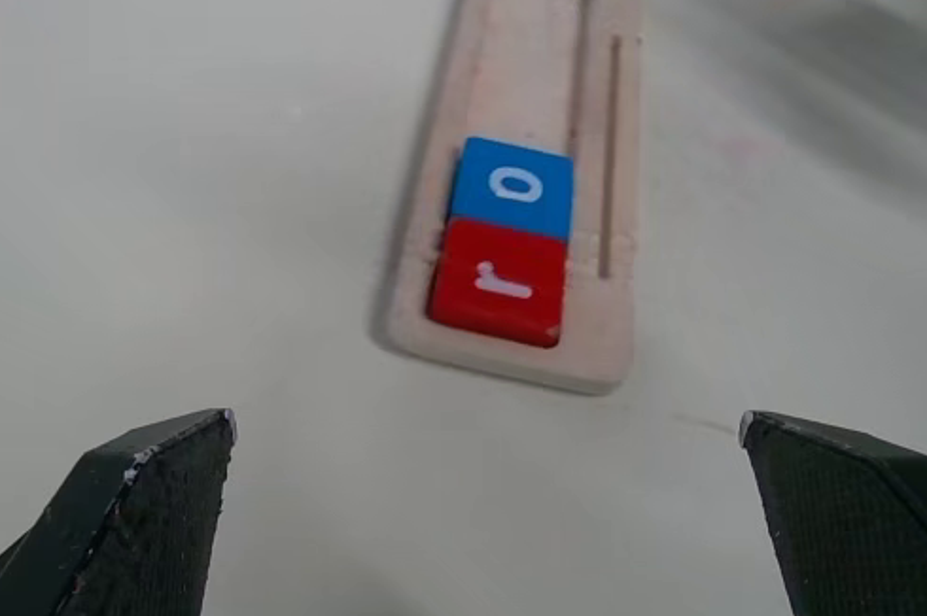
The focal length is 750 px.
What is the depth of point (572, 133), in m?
0.217
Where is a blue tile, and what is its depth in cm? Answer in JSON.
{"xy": [511, 186], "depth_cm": 19.3}
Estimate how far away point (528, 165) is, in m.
0.197
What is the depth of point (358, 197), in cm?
19.2
